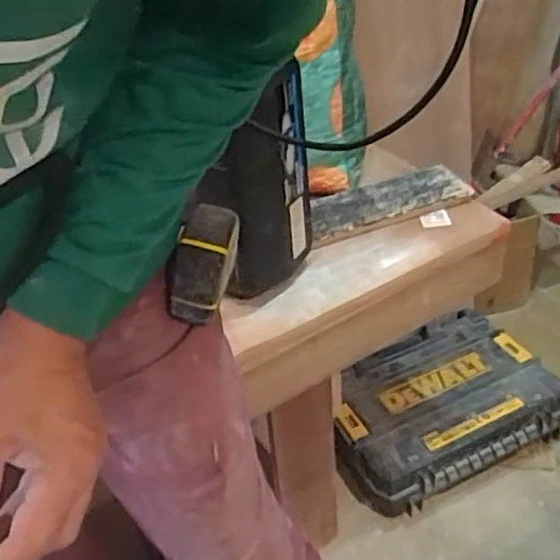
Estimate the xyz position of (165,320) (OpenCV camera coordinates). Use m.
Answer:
(-0.085, 0.030, 0.510)

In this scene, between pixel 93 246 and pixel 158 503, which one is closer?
pixel 93 246

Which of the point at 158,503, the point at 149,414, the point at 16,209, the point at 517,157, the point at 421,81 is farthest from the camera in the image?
the point at 517,157

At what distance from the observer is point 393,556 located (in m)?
1.150

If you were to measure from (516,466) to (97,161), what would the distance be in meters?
1.092

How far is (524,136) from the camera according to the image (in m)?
1.676

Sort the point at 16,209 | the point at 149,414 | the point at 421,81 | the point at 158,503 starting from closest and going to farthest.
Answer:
the point at 16,209 < the point at 149,414 < the point at 158,503 < the point at 421,81

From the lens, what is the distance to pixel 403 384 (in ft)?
4.215

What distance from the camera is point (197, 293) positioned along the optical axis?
1.597 feet

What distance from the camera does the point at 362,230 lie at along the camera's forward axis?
0.955m

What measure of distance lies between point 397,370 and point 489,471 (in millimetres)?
248

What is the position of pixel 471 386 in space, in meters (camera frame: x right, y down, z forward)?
(0.362, 0.201, 1.266)

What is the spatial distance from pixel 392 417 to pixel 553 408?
1.002ft

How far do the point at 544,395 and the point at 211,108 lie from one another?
3.460ft

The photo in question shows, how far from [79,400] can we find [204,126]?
0.169 meters

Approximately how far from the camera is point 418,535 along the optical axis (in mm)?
1174

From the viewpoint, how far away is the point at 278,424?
0.945 m

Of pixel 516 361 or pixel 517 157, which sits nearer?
pixel 516 361

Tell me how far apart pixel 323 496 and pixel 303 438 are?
15.2 cm

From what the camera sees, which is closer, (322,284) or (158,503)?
(158,503)

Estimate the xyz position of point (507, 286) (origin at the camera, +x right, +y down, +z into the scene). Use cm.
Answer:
(53.5, 1.6, 157.0)

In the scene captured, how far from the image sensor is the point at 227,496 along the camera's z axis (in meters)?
0.582

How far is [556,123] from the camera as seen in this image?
5.562ft
